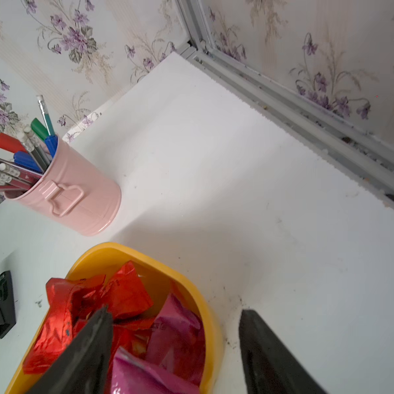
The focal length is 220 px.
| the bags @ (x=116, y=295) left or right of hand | left |
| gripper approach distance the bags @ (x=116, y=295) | 84 millimeters |
